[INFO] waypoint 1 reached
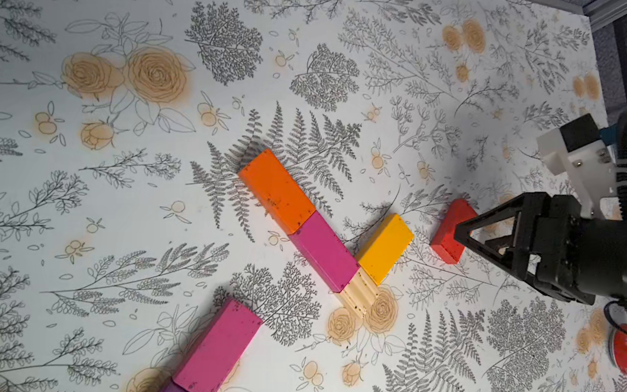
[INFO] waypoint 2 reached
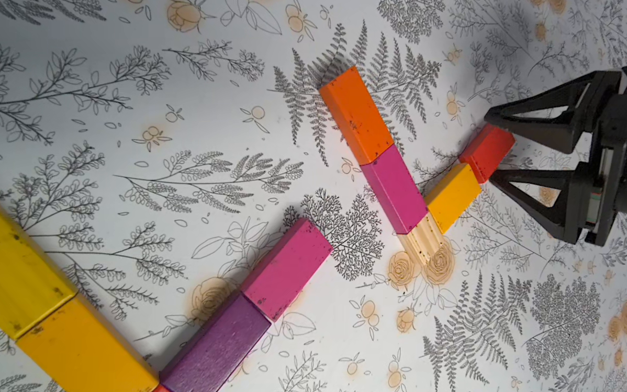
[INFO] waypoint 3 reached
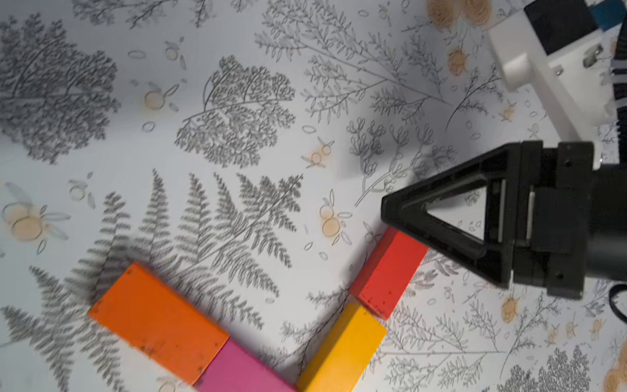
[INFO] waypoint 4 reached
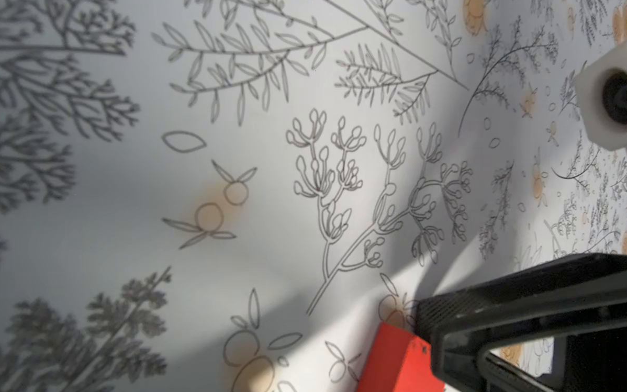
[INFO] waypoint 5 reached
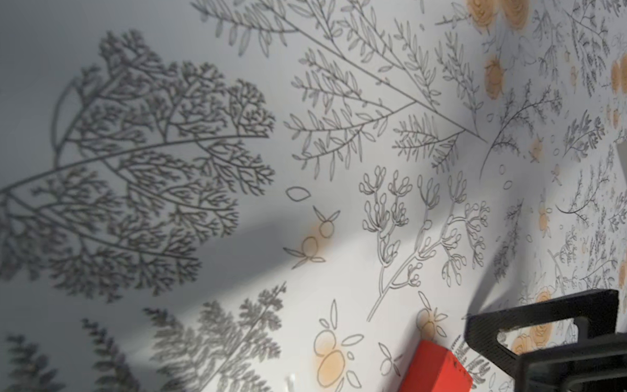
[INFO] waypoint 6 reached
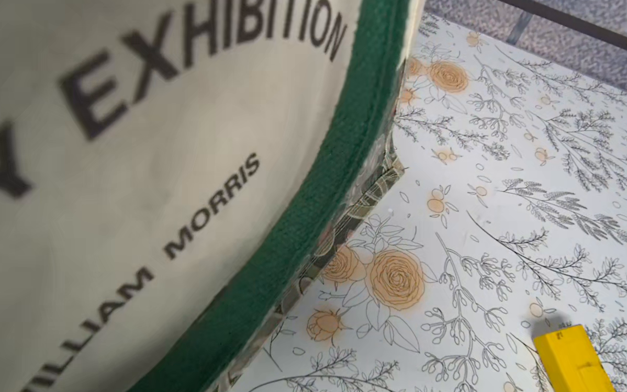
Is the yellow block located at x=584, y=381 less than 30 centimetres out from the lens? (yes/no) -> yes
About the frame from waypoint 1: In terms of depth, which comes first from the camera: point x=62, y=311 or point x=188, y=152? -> point x=62, y=311
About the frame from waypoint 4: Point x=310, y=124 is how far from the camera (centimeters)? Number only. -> 10.7
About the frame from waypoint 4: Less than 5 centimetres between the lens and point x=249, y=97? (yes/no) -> no
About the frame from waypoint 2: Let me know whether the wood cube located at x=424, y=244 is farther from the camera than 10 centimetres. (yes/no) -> yes
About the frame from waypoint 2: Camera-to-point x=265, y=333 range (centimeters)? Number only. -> 23.1
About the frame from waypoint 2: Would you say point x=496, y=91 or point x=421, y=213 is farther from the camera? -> point x=496, y=91
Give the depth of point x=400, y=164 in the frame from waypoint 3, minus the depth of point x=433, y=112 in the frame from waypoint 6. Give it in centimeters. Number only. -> -5.1
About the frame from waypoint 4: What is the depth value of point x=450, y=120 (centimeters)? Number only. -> 15.1
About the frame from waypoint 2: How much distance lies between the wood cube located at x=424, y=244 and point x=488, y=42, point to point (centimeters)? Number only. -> 20.6
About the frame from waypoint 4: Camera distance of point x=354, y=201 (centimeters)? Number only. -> 11.8
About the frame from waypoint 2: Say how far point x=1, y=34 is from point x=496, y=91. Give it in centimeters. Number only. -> 37.0
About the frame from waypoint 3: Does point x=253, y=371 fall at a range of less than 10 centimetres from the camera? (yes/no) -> no
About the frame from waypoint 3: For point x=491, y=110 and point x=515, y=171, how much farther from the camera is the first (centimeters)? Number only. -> 13.9
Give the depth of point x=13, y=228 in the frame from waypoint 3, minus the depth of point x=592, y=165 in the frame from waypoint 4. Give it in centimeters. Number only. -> -9.9
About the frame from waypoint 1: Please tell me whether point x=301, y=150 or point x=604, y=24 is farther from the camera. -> point x=604, y=24
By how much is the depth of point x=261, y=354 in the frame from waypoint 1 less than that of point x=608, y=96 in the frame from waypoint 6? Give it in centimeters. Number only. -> 7.5
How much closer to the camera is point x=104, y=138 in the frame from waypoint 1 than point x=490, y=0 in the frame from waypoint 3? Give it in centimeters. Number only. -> 5.6
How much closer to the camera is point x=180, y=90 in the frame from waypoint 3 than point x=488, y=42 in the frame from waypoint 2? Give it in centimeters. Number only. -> 13.9
